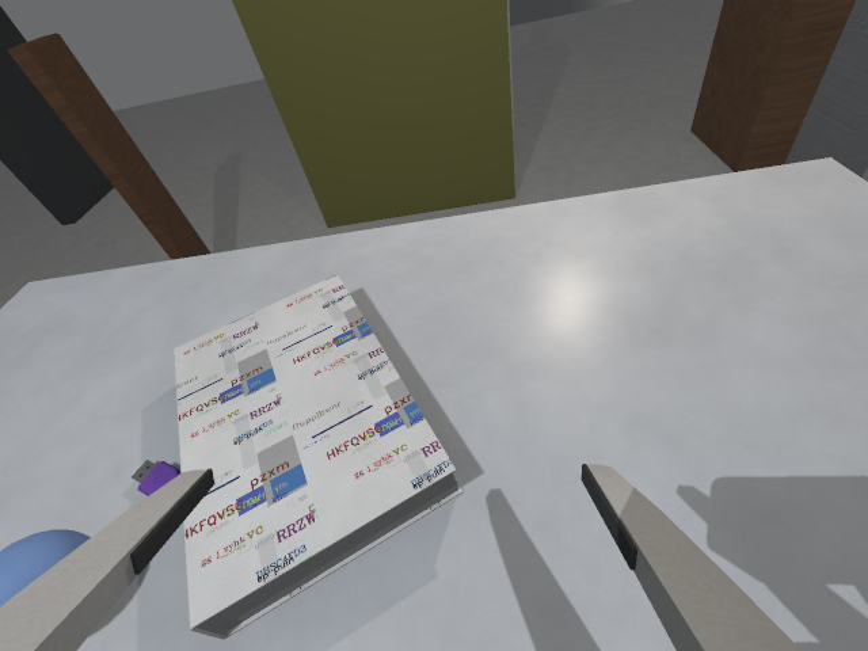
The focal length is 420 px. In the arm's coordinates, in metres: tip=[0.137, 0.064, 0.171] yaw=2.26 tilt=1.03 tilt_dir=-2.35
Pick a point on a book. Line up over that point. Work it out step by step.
Book: at (296, 453)
Going straight down, the gripper lands at: (466, 598)
Error right in the picture ~ -0.081 m
Error up in the picture ~ 0.062 m
Picture right, in the arm's axes = (cos(yaw), sin(yaw)) = (cos(2.26), sin(2.26)) = (-0.636, 0.772)
Picture up, in the arm's axes = (-sin(yaw), cos(yaw)) = (-0.772, -0.636)
Move = error right * picture right + error up * picture up = -0.081 * (-0.636, 0.772) + 0.062 * (-0.772, -0.636) = (0.004, -0.102) m
Goal = tip + move = (0.137, 0.064) + (0.004, -0.102) = (0.141, -0.038) m
Distance to move = sqrt(0.004**2 + (-0.102)**2) = 0.102 m
Lined up before moving (within 0.02 m)? 0.102 >= 0.02, so no
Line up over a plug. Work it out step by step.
Plug: at (153, 476)
Going straight down, the gripper lands at: (466, 598)
Error right in the picture ~ -0.179 m
Error up in the picture ~ 0.064 m
Picture right, in the arm's axes = (cos(yaw), sin(yaw)) = (cos(2.26), sin(2.26)) = (-0.636, 0.772)
Picture up, in the arm's axes = (-sin(yaw), cos(yaw)) = (-0.772, -0.636)
Move = error right * picture right + error up * picture up = -0.179 * (-0.636, 0.772) + 0.064 * (-0.772, -0.636) = (0.064, -0.179) m
Goal = tip + move = (0.137, 0.064) + (0.064, -0.179) = (0.201, -0.115) m
Distance to move = sqrt(0.064**2 + (-0.179)**2) = 0.190 m
Lined up before moving (within 0.02 m)? 0.190 >= 0.02, so no
